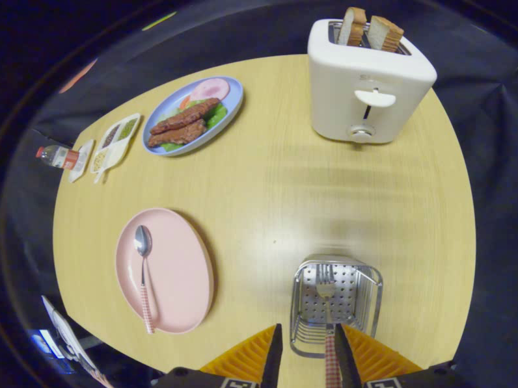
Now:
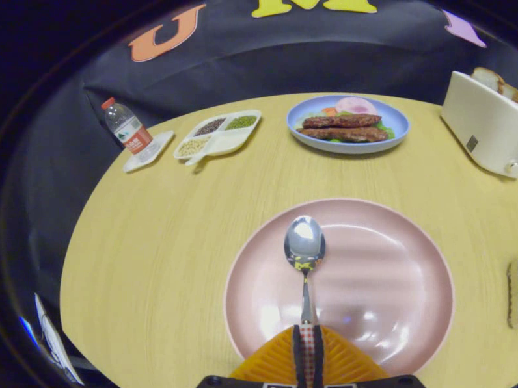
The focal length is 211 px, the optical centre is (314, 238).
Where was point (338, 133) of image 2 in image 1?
[167, 139]
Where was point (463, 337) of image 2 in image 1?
[243, 309]
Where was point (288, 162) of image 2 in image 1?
[146, 168]
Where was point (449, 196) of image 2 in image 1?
[255, 181]
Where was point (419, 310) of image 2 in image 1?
[201, 283]
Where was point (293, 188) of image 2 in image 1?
[145, 193]
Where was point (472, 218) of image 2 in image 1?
[272, 203]
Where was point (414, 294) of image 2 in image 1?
[198, 272]
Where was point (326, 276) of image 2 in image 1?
[156, 258]
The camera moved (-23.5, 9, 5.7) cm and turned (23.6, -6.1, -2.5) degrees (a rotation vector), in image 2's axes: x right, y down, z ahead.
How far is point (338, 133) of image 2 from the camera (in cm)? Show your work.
Same point in image 1: (167, 139)
Lens distortion: too large to triangulate
Estimated depth ≈ 25.8 cm
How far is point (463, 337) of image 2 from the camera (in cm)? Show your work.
Same point in image 1: (243, 309)
Lens distortion: too large to triangulate
Estimated depth ≈ 15.1 cm
